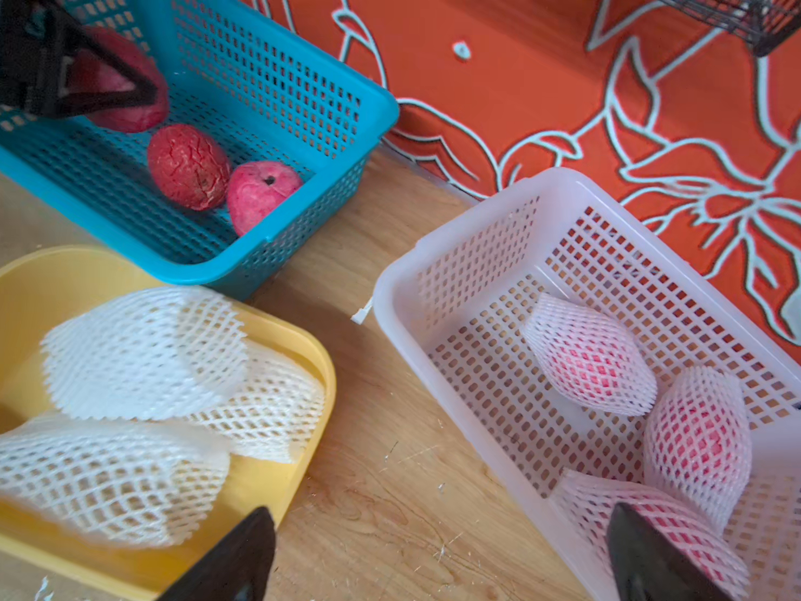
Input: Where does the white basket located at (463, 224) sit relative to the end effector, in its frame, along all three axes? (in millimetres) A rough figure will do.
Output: 14 to the right, 17 up, 240 forward
